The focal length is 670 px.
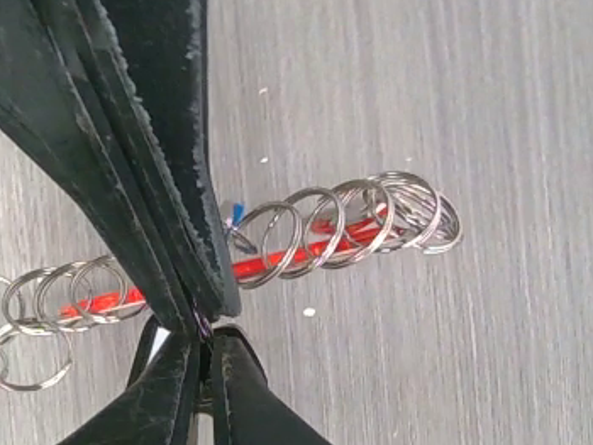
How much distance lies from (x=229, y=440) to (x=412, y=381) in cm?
28.6

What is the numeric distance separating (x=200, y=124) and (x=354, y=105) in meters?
0.258

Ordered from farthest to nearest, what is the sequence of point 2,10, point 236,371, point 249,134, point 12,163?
point 249,134 → point 12,163 → point 236,371 → point 2,10

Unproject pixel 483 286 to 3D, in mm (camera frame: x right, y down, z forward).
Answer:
(100, 35, 370)

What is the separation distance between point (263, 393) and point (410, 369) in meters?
0.266

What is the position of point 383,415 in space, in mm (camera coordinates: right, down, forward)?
(45, 102, 350)

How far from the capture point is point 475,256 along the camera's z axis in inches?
14.51

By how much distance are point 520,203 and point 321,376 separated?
145 mm

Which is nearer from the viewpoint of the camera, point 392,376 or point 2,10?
point 2,10

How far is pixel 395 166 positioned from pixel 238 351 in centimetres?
24.3

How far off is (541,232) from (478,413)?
0.105m

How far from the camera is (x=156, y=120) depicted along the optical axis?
9.5 cm

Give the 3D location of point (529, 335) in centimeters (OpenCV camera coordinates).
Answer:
(12.7, 6.3, 37.7)

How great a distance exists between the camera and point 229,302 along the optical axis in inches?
4.96

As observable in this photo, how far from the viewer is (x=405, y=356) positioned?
0.355 m

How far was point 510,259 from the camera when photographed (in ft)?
1.230

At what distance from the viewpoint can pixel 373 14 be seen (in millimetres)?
354

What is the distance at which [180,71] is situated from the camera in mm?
91

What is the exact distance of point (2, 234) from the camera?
11.62 inches

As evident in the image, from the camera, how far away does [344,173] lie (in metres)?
0.347

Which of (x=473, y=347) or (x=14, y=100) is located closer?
(x=14, y=100)

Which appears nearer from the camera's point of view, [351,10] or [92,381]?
[92,381]

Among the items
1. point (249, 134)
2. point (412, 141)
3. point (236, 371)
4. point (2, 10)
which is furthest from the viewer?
point (412, 141)
